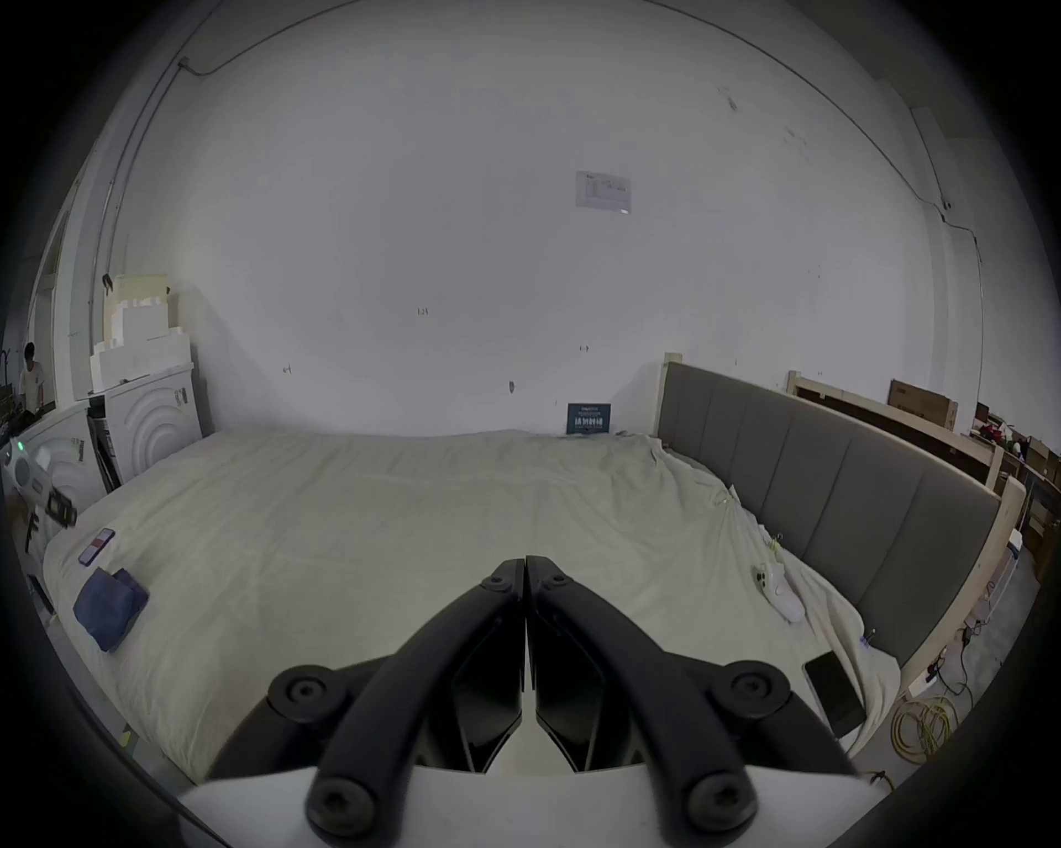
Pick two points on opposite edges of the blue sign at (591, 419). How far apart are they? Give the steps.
Actual span ≈ 17.5 cm
Opposite edges: (567, 419), (609, 419)
Span in pixels = 609 - 567 = 42 px
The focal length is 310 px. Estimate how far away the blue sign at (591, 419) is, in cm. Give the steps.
Depth = focal length * actual span / span in pixels = 310 * 17.5 / 42 = 129.2 cm
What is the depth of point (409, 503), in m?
0.671
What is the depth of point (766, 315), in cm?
115.6
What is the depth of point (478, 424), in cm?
120.4
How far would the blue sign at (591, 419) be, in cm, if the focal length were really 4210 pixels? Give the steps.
Depth = focal length * actual span / span in pixels = 4210 * 17.5 / 42 = 1754.2 cm
